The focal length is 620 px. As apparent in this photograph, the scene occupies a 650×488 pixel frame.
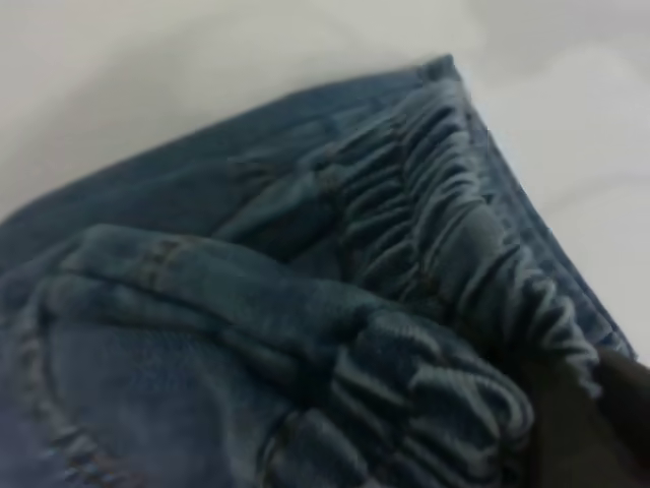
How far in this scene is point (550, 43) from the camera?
0.374 meters

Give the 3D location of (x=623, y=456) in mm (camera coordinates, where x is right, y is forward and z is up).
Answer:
(41, 89, -29)

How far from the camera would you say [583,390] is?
10.6 cm

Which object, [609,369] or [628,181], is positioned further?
[628,181]

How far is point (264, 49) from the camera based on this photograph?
317 mm

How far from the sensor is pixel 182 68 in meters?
0.304

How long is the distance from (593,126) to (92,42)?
27.4 centimetres

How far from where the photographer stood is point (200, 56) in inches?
12.08

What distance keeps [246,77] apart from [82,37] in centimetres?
7.7

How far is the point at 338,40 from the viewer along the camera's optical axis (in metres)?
0.332

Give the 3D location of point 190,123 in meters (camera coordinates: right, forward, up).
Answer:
(-0.069, 0.305, 0.062)

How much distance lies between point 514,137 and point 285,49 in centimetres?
13.8

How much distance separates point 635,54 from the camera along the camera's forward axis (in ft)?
1.280

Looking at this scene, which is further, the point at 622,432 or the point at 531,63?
the point at 531,63

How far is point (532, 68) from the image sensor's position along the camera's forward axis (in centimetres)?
36.7

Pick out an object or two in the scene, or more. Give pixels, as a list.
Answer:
- gathered elastic waistband (456,305)

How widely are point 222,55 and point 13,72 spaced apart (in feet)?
0.311
